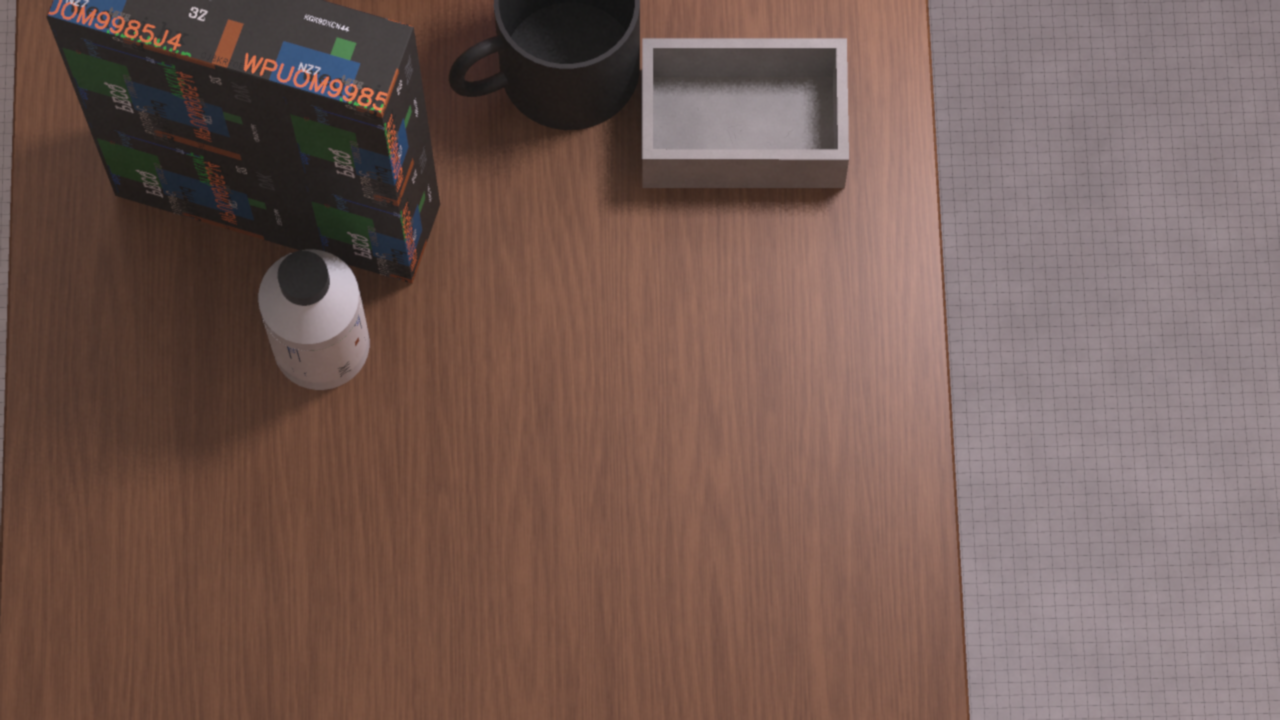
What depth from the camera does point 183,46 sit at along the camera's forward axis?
6.591 feet

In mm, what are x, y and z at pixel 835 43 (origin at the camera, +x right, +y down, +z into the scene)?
(122, -198, 2258)

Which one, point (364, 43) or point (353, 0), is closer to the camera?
point (364, 43)

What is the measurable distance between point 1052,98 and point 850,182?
0.998 metres

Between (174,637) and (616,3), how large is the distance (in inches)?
19.13

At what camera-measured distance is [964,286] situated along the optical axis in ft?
10.451

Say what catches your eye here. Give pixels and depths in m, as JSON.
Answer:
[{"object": "box", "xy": [261, 119], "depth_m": 2.064}, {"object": "bottle", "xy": [314, 319], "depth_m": 2.144}]

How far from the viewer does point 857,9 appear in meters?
2.319

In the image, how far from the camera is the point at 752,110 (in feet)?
7.525

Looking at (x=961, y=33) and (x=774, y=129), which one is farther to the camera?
(x=961, y=33)

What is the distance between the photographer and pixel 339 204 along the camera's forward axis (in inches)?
85.05

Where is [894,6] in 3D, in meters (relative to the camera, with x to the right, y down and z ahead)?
(0.163, -0.227, 2.320)

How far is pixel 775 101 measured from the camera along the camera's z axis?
229.5 centimetres

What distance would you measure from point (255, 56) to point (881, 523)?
49.4 centimetres

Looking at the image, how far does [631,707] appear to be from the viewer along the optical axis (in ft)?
7.131

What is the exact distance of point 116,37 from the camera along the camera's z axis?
79.21 inches

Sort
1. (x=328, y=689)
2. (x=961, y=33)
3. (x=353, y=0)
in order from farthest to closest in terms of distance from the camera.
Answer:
(x=961, y=33)
(x=353, y=0)
(x=328, y=689)

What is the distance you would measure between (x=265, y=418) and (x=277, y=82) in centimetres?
30.0
